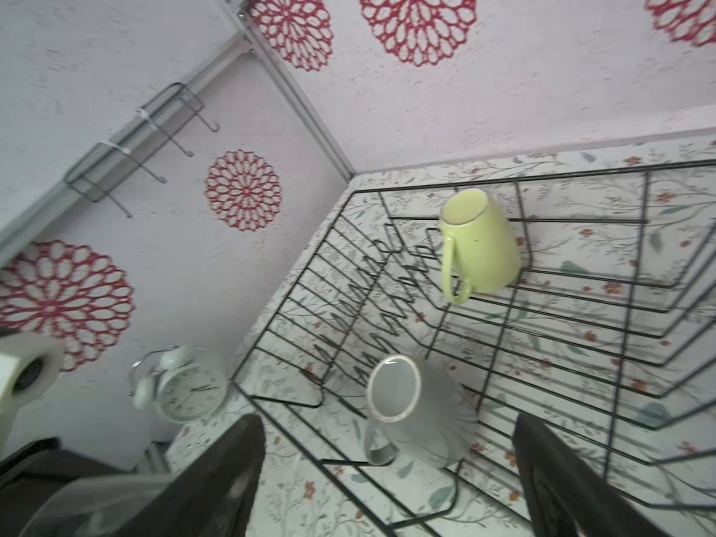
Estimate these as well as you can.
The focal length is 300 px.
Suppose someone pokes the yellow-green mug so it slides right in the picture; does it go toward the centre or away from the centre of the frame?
away from the centre
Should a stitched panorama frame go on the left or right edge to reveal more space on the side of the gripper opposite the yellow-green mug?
left
